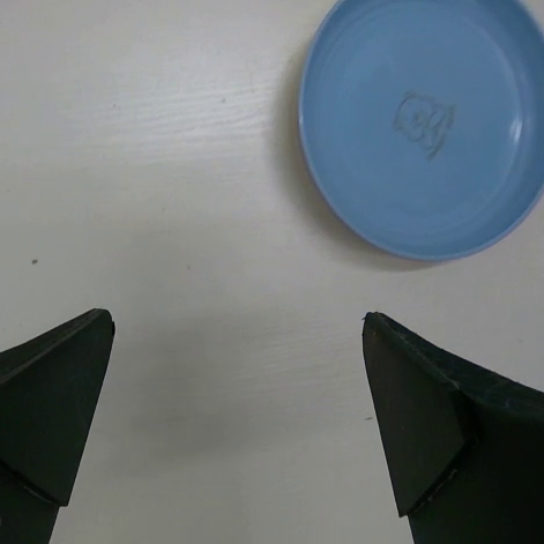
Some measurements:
Input: gap between jaw tips and the small drawing? Use a full sentence.
Output: The small drawing lies roughly 25.4 cm from the fingertips.
